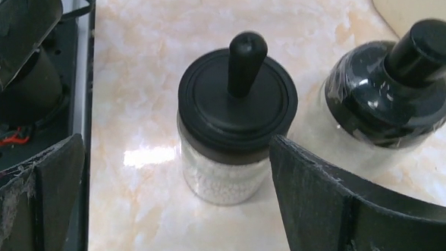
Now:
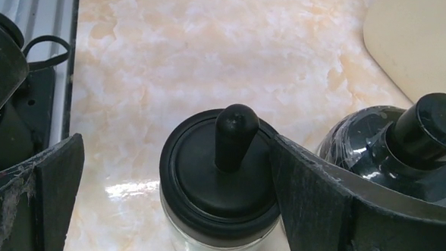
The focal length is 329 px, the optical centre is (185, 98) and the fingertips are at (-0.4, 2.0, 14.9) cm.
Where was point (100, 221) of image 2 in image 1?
[123, 155]
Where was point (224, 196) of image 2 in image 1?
[235, 118]
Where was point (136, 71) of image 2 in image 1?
[154, 25]
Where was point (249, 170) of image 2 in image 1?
[258, 97]
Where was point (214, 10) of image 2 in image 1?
out of view
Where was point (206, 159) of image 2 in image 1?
[220, 85]
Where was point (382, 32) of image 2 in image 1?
out of view
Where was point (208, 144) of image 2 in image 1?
[221, 73]
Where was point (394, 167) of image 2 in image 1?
[391, 90]
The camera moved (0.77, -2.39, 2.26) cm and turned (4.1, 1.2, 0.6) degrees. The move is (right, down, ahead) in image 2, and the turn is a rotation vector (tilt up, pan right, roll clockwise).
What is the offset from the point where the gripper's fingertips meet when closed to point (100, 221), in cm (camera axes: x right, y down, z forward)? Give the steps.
In image 1: (123, 155)
Lens distortion: small
Without the rotation = (123, 155) rotated by (-4.1, -1.2, -0.6) degrees = (116, 181)
Shift in y = 181 - 221 = -40 px
Pixels from centre = 181 - 98 = 83 px
Depth = (focal length * move down - pixels from centre * move ahead) / shift = (329 * (-2.39) - 83 * 2.26) / (-40) = (-786.31 - 187.58) / (-40) = -973.89 / (-40) = 24.3 cm
Right of the camera = (x - centre x) * depth / focal length = (100 - 185) * 24.3 / 329 = -6.3 cm
Down from the camera = (y - centre y) * depth / focal length = (221 - 98) * 24.3 / 329 = 9.1 cm
Offset = (right, down, depth) - fingertips = (-6.3, 9.1, 24.3) - (-0.4, 2.0, 14.9) = (-5.9, 7.1, 9.4) cm
If I closed now, would that point be between the fingertips? no
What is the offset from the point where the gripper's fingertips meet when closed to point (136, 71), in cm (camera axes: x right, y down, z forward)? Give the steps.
In image 1: (154, 25)
Lens distortion: small
Without the rotation = (154, 25) rotated by (-4.1, -1.2, -0.6) degrees = (147, 50)
Shift in y = 50 - 71 = -21 px
Pixels from centre = 50 - 98 = -48 px
Depth = (focal length * move down - pixels from centre * move ahead) / shift = (329 * (-2.39) - (-48) * 2.26) / (-21) = (-786.31 - (-108.48)) / (-21) = -677.83 / (-21) = 32.3 cm
Right of the camera = (x - centre x) * depth / focal length = (136 - 185) * 32.3 / 329 = -4.8 cm
Down from the camera = (y - centre y) * depth / focal length = (71 - 98) * 32.3 / 329 = -2.7 cm
Offset = (right, down, depth) - fingertips = (-4.8, -2.7, 32.3) - (-0.4, 2.0, 14.9) = (-4.4, -4.7, 17.4) cm
If I closed now, would that point be between the fingertips? no
